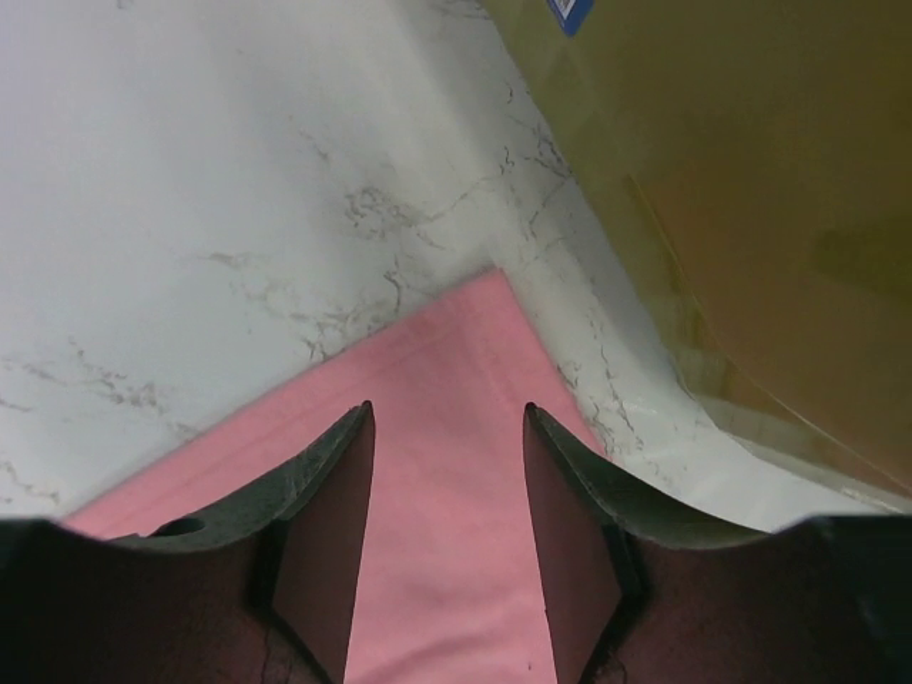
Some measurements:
Give the horizontal offset in the image from the fingertips to the pink cloth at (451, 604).
Answer:
right: 1 millimetre
How far is the blue label from the end effector fingertips?
(A) 99 millimetres
(B) 163 millimetres
Answer:
A
How much distance separates the camera from the pink cloth?
(A) 77 millimetres
(B) 203 millimetres
(C) 47 millimetres
(D) 125 millimetres
Answer:
B
